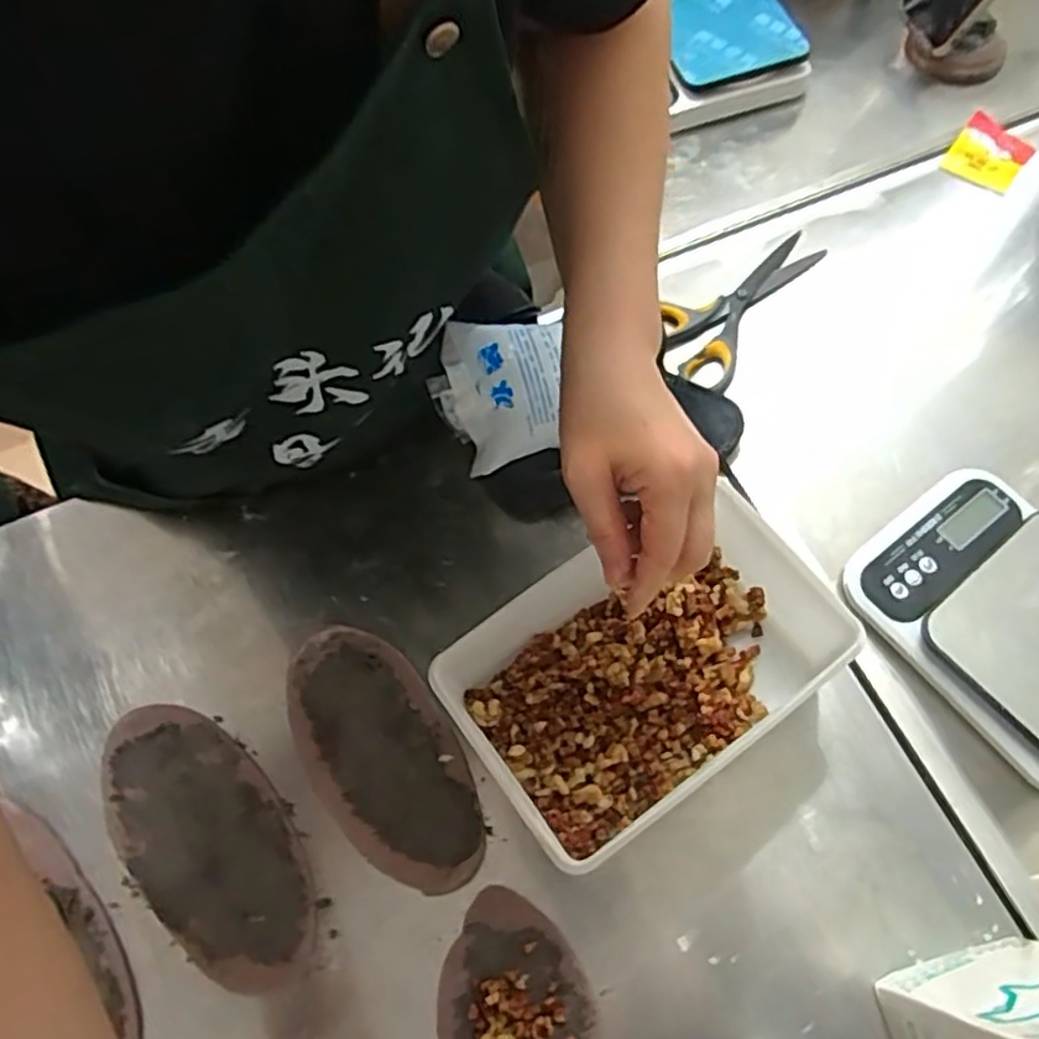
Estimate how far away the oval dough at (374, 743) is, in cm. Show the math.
Edge pixels: (314, 634), (459, 888)
Physical span ≈ 18.6 cm
Apparent span = √((459 − 314)² + (888 − 634)²) = 292 px
Focal length ≈ 730 px
Distance from the camera = focal length × physical span ÷ apparent span = 730 × 18.6 ÷ 292 = 46.5 cm
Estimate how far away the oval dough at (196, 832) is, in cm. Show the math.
Edge pixels: (119, 718), (300, 969)
Physical span ≈ 18.9 cm
Apparent span = √((300 − 119)² + (969 − 718)²) = 309 px
Distance from the camera = focal length × physical span ÷ apparent span = 730 × 18.9 ÷ 309 = 44.7 cm
